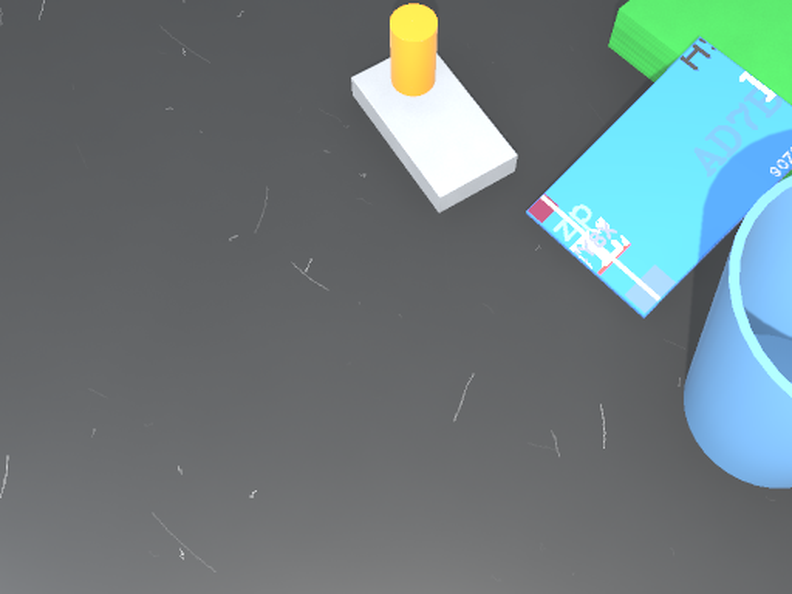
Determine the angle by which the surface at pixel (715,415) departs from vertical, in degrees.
about 7 deg

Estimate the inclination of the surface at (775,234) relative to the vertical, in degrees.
about 8 deg

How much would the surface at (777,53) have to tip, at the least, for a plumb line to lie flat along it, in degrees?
about 90 deg

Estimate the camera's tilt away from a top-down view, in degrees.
about 24 deg

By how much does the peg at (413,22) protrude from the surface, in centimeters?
about 3.6 cm

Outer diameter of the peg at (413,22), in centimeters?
about 1.9 cm

